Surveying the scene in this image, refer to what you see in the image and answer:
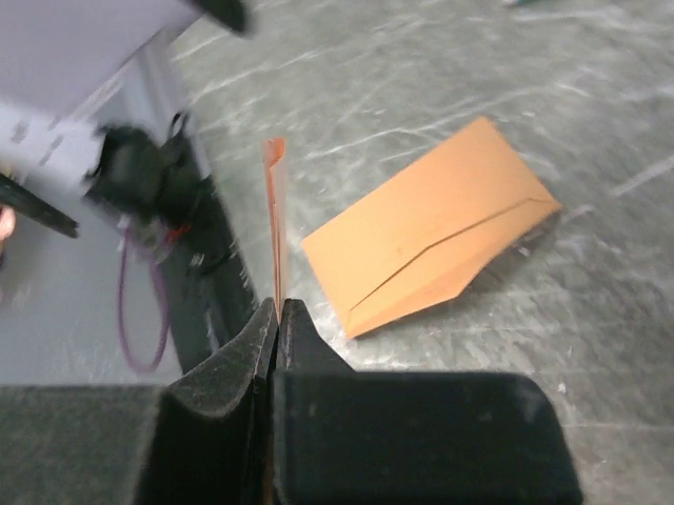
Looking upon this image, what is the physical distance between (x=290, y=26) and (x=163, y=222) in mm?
291

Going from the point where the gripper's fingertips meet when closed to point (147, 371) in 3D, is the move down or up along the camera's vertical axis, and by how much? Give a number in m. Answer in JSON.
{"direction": "down", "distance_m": 0.125}

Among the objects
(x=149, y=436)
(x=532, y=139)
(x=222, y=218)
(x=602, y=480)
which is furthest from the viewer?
(x=222, y=218)

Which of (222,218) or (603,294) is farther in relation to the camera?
(222,218)

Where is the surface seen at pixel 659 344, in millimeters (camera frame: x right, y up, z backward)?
(236, -68, -351)

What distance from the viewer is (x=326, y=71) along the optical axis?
20.81 inches

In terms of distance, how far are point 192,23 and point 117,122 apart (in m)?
0.183

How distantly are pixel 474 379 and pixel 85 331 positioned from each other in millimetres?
661

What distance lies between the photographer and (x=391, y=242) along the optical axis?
45.0 centimetres

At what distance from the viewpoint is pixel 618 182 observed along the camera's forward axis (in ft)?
1.266

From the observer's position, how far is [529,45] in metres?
0.440

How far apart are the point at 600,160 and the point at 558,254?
0.086m

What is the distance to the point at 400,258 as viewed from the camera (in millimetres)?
441

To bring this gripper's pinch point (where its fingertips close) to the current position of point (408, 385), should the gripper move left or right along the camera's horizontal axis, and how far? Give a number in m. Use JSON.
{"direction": "right", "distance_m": 0.022}

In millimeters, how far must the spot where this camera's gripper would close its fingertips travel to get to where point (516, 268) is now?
304

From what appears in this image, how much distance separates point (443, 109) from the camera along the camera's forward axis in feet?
1.508

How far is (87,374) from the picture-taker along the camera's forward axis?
57.1cm

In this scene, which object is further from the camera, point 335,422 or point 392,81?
point 392,81

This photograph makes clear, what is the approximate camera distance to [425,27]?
0.489 metres

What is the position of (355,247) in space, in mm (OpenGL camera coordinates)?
(17, 5, -464)

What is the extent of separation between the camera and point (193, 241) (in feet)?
1.774

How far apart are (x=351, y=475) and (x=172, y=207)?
0.525 meters

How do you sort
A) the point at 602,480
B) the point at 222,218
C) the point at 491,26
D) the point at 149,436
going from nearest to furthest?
the point at 149,436, the point at 602,480, the point at 491,26, the point at 222,218

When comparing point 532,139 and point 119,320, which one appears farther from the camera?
point 119,320

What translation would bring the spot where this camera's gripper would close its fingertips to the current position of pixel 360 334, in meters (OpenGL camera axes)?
(0.039, -0.060, -0.294)

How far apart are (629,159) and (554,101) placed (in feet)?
0.264

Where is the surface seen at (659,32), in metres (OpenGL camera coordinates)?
(0.269, 0.185, -0.399)
